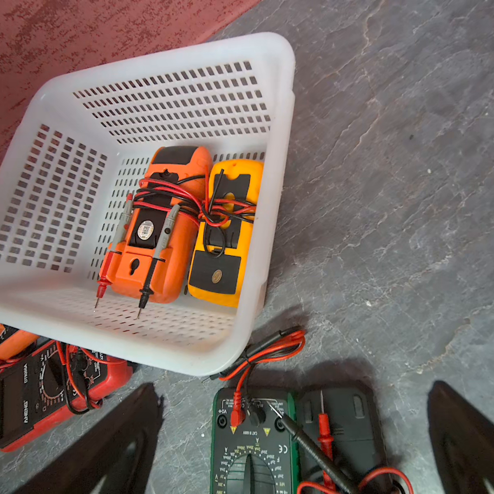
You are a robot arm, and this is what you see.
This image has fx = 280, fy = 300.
Input: Does the gripper have to shift right to be in line with the green multimeter at 253,449, which stays put? Write 1 for yes and 0 for no.
Output: 0
Input: in this photo, which way does the basket at 276,129 have to slide to end up at the orange multimeter at 154,239: right or left?
Output: left
Input: Which vertical direction in the frame gets the green multimeter at 253,449 over to the basket at 276,129?
Output: up
Input: Which vertical direction in the image is the orange multimeter at 154,239 from the green multimeter at 253,449? Answer up or down.
Output: up
Input: Does 2 inches of forward motion overshoot the green multimeter at 253,449, in terms of where the gripper's fingertips end up? Write 1 for yes and 0 for no.
Output: 0
